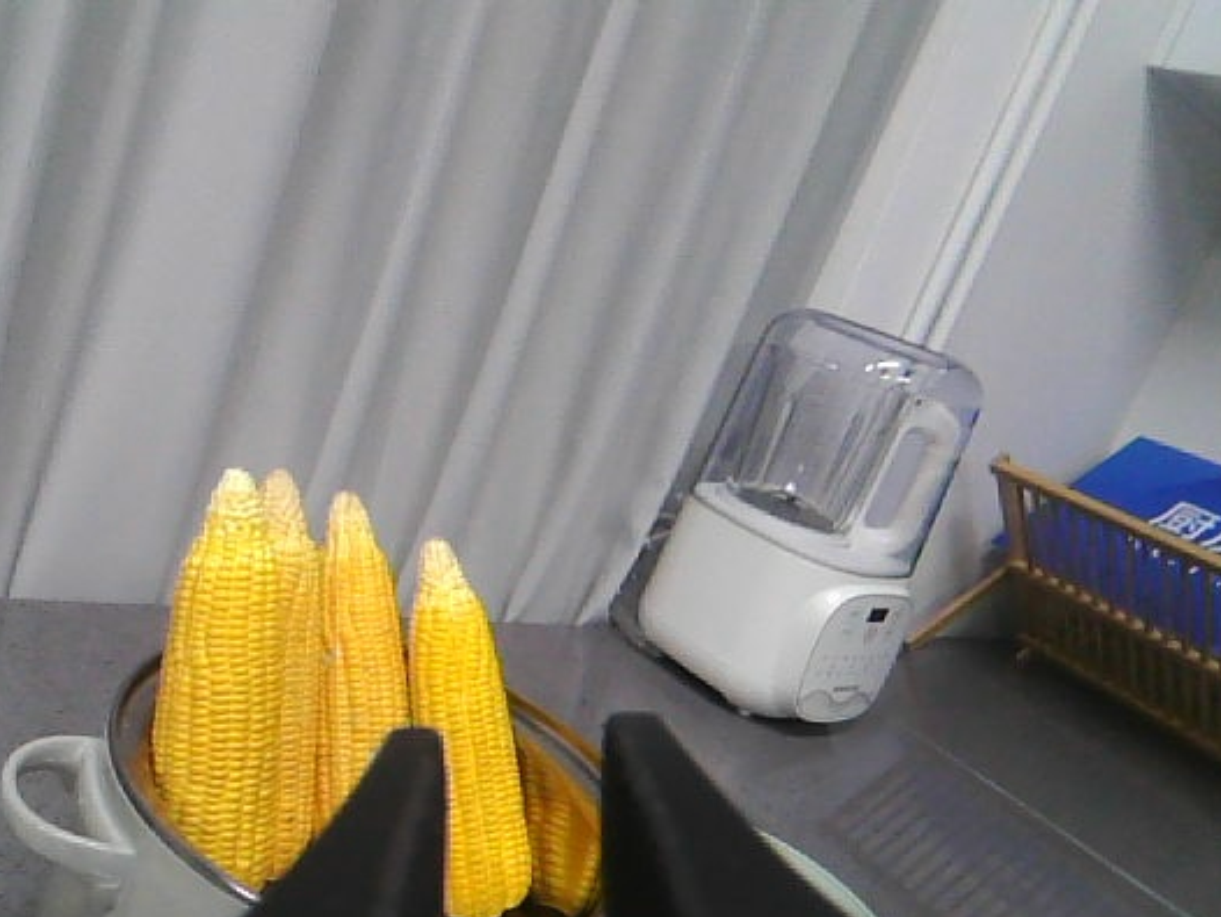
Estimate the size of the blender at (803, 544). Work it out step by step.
Actual size ~ 36.6 cm
Opposite edges: (732, 703), (897, 340)
Apparent size = sqrt((897 - 732)**2 + (703 - 340)**2) = 399 px
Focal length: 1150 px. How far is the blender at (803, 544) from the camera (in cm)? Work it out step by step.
Distance = focal length * actual size / apparent size = 1150 * 36.6 / 399 = 105.5 cm
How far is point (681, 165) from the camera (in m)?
0.951
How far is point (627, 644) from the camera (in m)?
1.149
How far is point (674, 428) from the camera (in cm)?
110.2
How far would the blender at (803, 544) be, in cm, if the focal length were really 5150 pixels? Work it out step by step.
Distance = focal length * actual size / apparent size = 5150 * 36.6 / 399 = 472.4 cm
